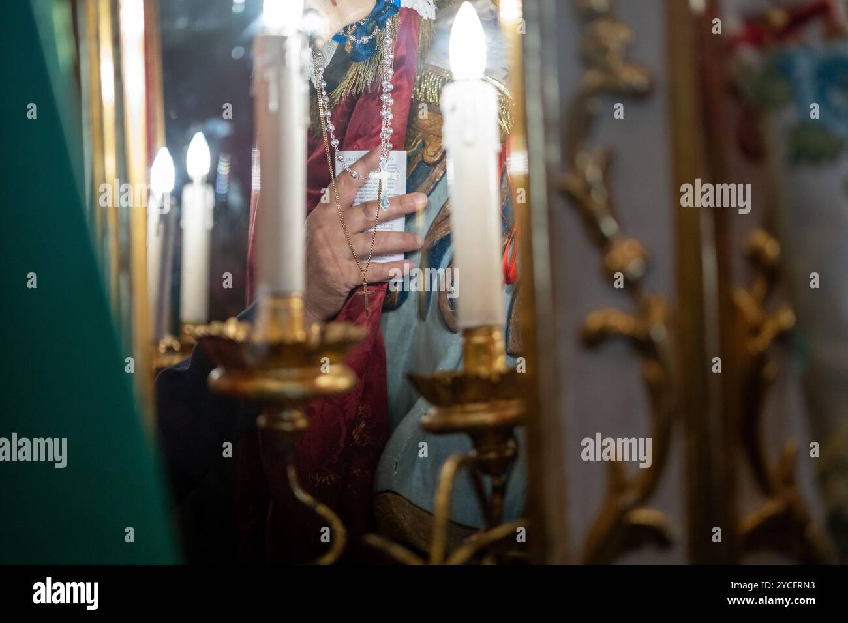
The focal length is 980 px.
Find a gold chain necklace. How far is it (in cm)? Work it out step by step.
Position in the image: (340, 213)
Endpoints: (312, 60), (368, 315)
Size in pixels = √((368 - 312)² + (315 - 60)²) = 261 px
Real size ≈ 22.3 cm
Depth = focal length × real size / size in pixels = 980 × 22.3 / 261 = 83.7 cm
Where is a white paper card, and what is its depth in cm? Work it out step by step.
Position in the image: (373, 189)
Endpoints: (366, 151), (393, 261)
Size in pixels = √((393 - 366)² + (261 - 151)²) = 113 px
Real size ≈ 9.7 cm
Depth = focal length × real size / size in pixels = 980 × 9.7 / 113 = 84.1 cm
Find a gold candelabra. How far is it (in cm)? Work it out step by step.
Position in the image: (284, 378)
Endpoints: (259, 299), (340, 553)
Size in pixels = √((340 - 259)² + (553 - 299)²) = 267 px
Real size ≈ 13.3 cm
Depth = focal length × real size / size in pixels = 980 × 13.3 / 267 = 48.8 cm
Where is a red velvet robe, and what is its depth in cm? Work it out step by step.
Position in the image: (357, 411)
Endpoints: (302, 560), (404, 8)
Size in pixels = √((404 - 302)² + (560 - 8)²) = 561 px
Real size ≈ 48.0 cm
Depth = focal length × real size / size in pixels = 980 × 48.0 / 561 = 83.9 cm
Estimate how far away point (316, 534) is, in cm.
82.5
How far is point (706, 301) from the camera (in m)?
0.489
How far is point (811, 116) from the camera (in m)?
0.494
